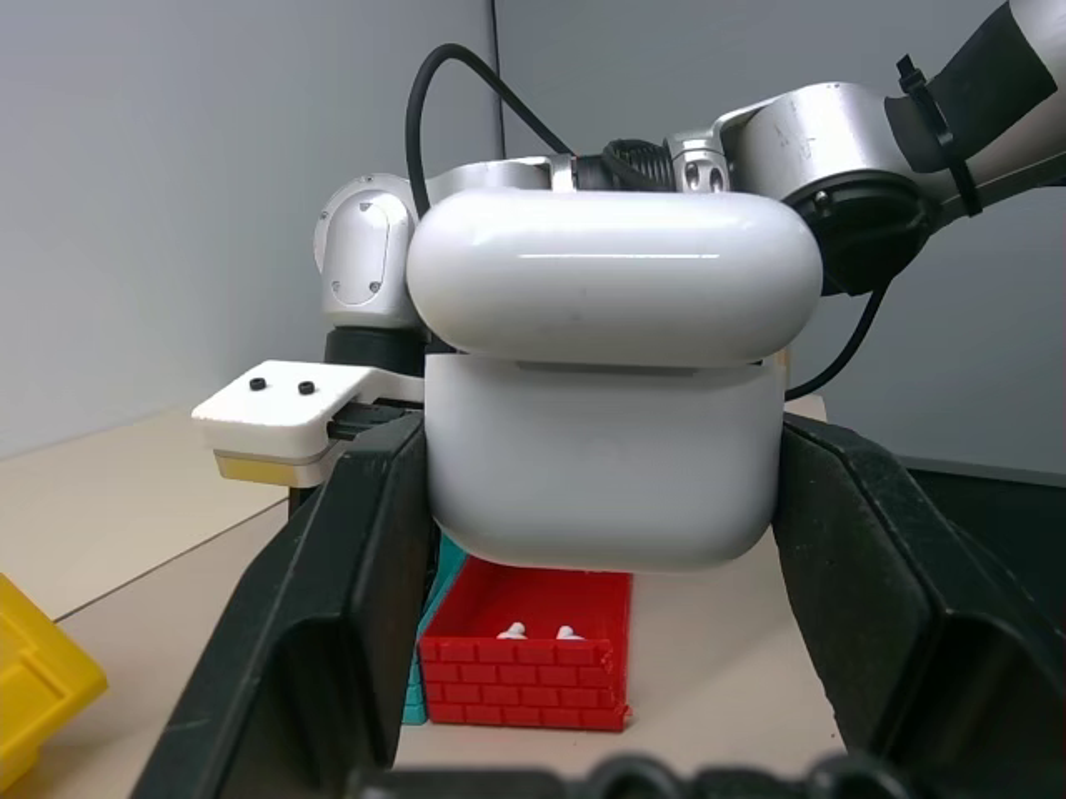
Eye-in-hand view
**Looking at the picture, what's the actual width of the glossy white rounded earbud case at x=602, y=373?**
Maybe 4.8 cm.

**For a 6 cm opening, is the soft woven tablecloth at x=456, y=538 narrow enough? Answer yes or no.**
There isn't a soft woven tablecloth in this view.

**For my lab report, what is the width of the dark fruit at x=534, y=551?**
The camera can't see the dark fruit from here.

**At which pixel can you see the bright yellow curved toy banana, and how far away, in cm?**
I can't spot any bright yellow curved toy banana.

